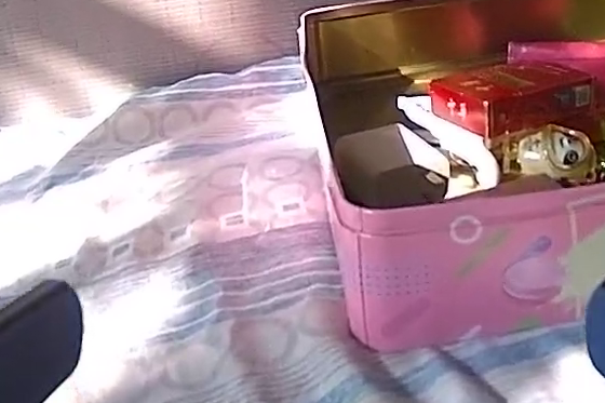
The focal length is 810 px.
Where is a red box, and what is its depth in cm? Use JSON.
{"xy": [496, 101], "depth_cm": 43.8}
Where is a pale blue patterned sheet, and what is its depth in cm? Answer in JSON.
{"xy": [219, 384], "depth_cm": 32.1}
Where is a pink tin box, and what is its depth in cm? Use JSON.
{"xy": [472, 266], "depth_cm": 32.4}
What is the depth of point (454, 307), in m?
0.330
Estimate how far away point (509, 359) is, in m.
0.322
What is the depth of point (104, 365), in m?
0.337
